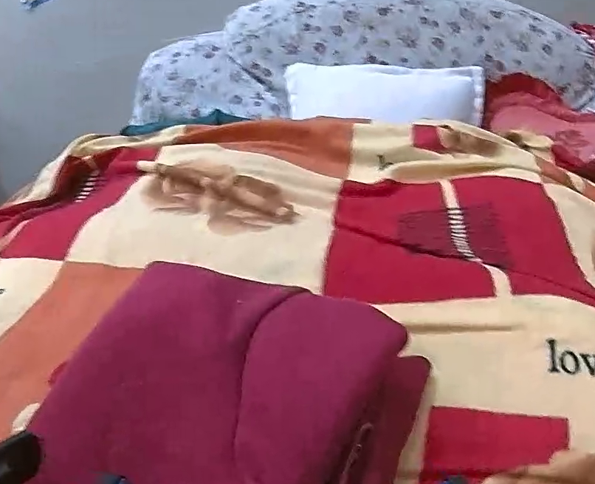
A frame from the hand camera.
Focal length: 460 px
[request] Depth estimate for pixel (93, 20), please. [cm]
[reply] 125.4 centimetres.
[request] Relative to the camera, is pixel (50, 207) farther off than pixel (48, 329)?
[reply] Yes.
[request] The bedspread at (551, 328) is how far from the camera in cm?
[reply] 27.0 centimetres.
